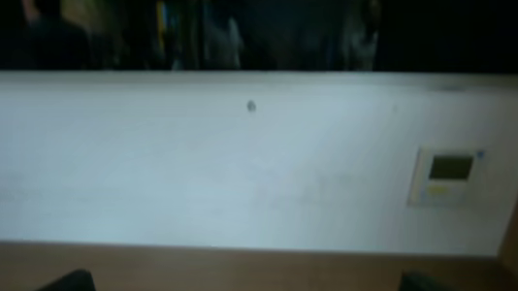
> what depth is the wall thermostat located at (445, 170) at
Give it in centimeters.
Close to 61.6 cm.
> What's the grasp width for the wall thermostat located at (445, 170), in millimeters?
Best guess: 116 mm.
